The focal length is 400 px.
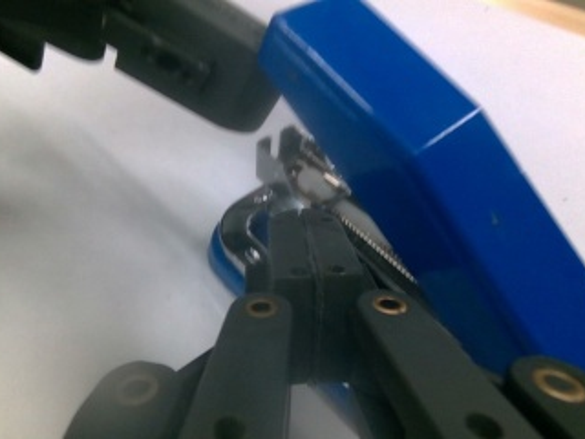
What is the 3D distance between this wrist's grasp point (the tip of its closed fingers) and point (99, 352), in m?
0.07

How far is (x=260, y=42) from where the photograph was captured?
93 mm

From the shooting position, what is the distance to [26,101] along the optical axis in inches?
7.45

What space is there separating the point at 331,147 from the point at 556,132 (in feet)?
0.50

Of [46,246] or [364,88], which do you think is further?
[46,246]

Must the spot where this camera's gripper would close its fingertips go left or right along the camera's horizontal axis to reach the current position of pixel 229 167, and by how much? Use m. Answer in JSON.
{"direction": "left", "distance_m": 0.027}

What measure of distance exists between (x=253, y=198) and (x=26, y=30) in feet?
0.25

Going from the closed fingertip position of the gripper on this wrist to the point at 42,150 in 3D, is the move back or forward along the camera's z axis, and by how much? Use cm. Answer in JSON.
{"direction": "forward", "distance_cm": 5.4}

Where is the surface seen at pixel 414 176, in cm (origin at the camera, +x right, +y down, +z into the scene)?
(2.3, -0.8, 7.7)

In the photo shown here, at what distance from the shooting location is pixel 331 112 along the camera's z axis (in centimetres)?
8.4

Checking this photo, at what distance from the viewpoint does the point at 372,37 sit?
0.09 meters

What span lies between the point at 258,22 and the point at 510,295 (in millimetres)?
84

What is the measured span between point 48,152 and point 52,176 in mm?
16

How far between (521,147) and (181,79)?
0.513 ft

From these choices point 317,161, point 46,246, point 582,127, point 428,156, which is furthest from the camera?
point 582,127

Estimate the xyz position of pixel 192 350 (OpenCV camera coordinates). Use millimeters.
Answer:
(-30, 39, 116)

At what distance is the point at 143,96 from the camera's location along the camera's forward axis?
19.6 cm

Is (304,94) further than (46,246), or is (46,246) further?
(46,246)

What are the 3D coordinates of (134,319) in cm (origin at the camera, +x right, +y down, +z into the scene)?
(-4.9, 3.1, 12.1)

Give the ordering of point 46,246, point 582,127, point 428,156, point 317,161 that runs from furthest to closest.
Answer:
1. point 582,127
2. point 46,246
3. point 317,161
4. point 428,156

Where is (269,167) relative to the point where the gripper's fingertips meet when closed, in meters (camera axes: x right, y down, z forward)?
(-0.007, -0.021, 0.000)

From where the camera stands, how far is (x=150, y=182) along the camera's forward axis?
158 mm

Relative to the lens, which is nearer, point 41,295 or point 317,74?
point 317,74

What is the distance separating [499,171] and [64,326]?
4.90 inches

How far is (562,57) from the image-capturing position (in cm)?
23.5

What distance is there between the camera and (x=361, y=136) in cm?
8.2

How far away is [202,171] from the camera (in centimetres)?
16.4
